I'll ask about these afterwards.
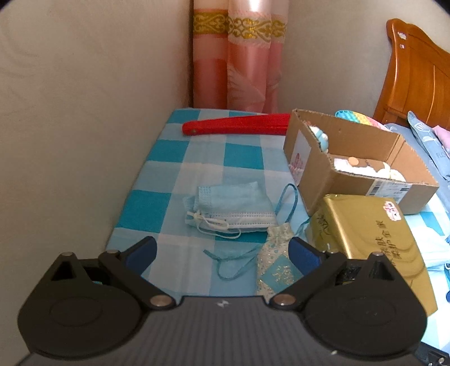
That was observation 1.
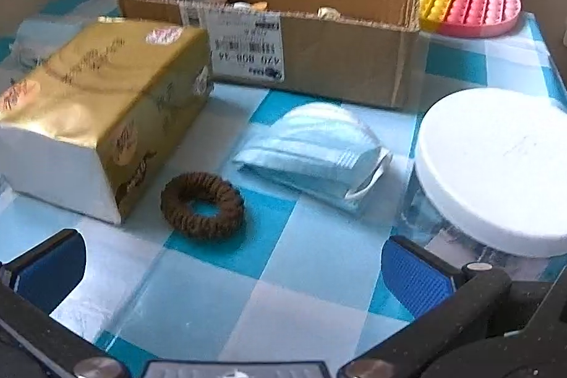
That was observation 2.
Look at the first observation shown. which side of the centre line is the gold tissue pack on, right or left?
Right
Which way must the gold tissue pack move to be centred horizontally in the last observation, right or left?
Right
